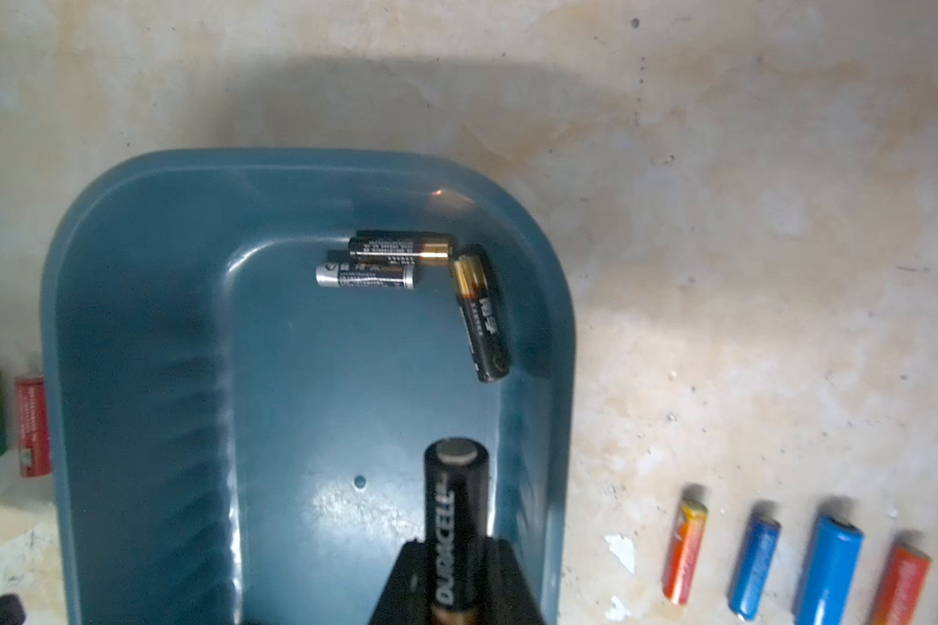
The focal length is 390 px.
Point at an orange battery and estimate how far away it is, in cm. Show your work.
Position in the image: (692, 511)
Endpoints: (673, 601), (695, 501)
Size in the image = sqrt((695 - 673)^2 + (601 - 501)^2) = 102 px
Actual size: about 4.4 cm
Distance from the camera = focal length * actual size / size in the image = 390 * 4.4 / 102 = 16.8 cm
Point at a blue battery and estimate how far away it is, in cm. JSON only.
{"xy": [835, 549], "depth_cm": 16.1}
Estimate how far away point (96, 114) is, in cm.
17.9
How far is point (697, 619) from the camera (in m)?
0.182
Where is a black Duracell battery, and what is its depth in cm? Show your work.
Position in the image: (455, 460)
Endpoints: (428, 557), (483, 557)
Size in the image = 483 - 428 = 55 px
Actual size: about 1.1 cm
Distance from the camera = focal length * actual size / size in the image = 390 * 1.1 / 55 = 7.8 cm
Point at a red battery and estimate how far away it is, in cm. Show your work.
Position in the image: (34, 451)
Endpoints: (30, 376), (36, 476)
Size in the image = sqrt((36 - 30)^2 + (476 - 376)^2) = 100 px
Actual size: about 4.7 cm
Distance from the camera = focal length * actual size / size in the image = 390 * 4.7 / 100 = 18.3 cm
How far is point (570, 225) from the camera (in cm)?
16.6
